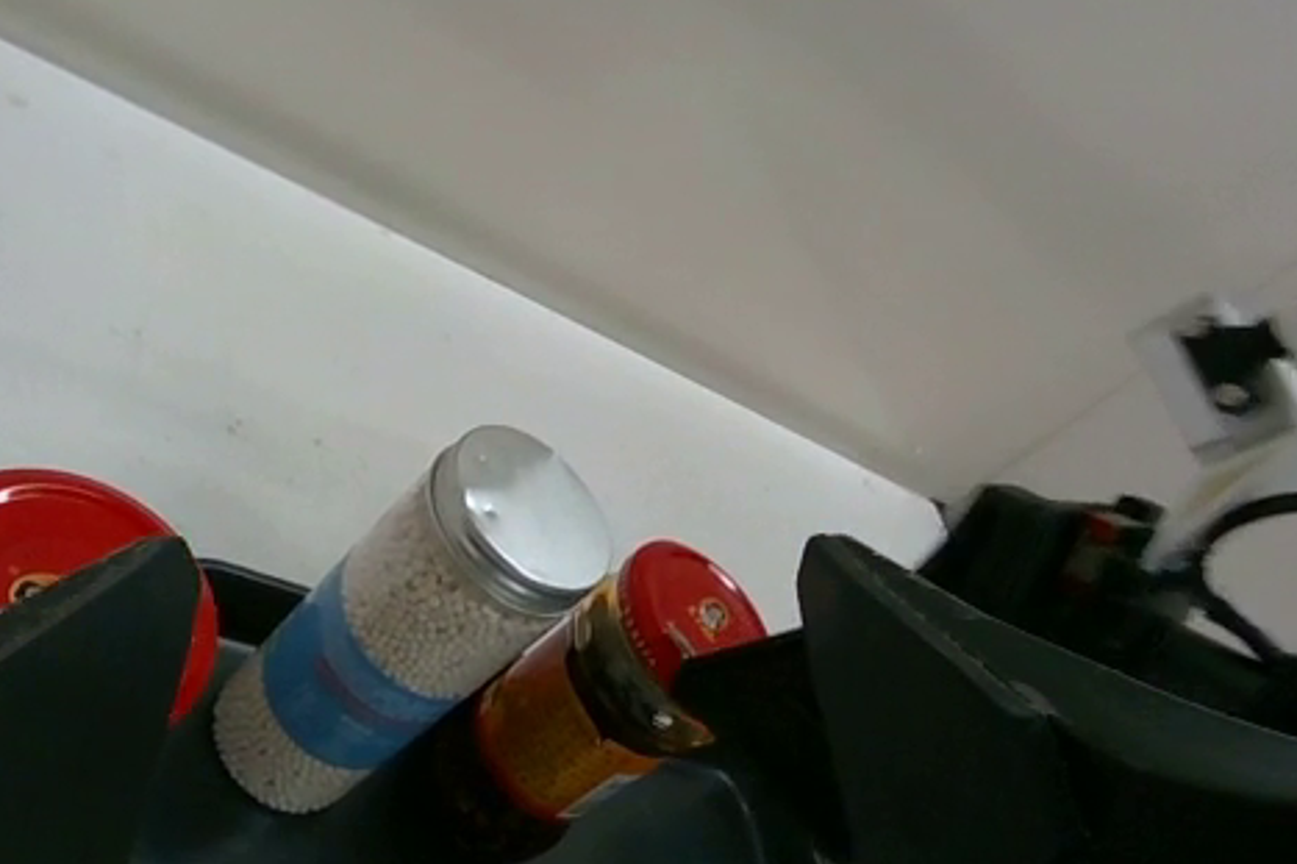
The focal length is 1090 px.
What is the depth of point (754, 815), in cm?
52.7
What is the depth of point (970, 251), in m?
0.79
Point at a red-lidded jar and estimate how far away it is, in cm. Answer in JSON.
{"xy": [581, 718], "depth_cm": 35.6}
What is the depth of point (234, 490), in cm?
45.1
